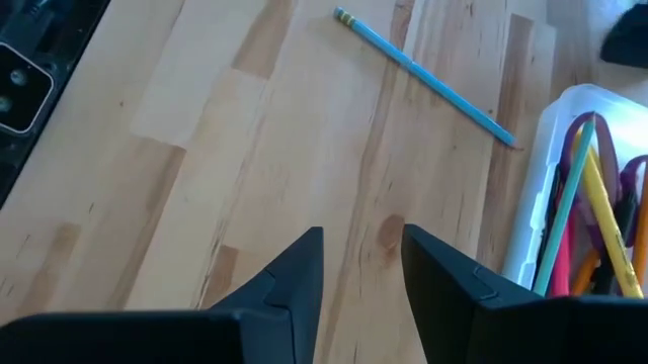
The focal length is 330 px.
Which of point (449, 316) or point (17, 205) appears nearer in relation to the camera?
point (449, 316)

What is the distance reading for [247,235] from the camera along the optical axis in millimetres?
218

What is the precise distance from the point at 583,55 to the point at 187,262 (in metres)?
0.37

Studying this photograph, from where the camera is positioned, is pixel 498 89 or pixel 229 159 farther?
pixel 498 89

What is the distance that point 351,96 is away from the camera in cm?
25.2

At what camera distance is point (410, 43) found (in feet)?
0.88

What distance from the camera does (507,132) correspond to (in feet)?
0.85

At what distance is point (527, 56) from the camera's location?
0.925 ft

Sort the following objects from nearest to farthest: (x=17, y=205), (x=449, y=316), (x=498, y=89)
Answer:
(x=449, y=316) < (x=17, y=205) < (x=498, y=89)

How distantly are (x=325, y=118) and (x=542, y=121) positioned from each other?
6.77 inches

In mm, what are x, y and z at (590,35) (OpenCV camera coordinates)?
(240, -134, 297)

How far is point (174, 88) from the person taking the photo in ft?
0.77

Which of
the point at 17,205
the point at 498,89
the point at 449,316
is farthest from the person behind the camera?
the point at 498,89

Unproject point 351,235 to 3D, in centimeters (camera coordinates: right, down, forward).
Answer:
(1.7, 3.6, 22.8)

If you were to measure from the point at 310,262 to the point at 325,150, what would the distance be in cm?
16.7

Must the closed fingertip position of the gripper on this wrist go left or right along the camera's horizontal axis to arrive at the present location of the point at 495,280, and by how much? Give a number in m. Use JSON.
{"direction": "right", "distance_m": 0.024}

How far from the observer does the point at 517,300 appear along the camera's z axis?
0.06 metres

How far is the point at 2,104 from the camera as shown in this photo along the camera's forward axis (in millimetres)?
193

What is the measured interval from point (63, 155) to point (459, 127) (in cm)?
28.2

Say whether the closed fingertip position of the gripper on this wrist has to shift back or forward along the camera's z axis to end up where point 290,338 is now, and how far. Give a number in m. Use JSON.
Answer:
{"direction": "back", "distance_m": 0.051}

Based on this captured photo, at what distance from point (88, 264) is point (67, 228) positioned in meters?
0.03

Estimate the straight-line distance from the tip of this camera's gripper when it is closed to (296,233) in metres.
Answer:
0.12

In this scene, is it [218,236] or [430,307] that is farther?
[218,236]

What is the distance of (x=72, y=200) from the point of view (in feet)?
0.69

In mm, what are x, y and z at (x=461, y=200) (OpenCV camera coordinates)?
(99, 13, 244)

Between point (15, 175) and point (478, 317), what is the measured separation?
10.82 inches

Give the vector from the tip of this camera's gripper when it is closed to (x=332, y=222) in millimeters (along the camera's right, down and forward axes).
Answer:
(-7, 9, 119)
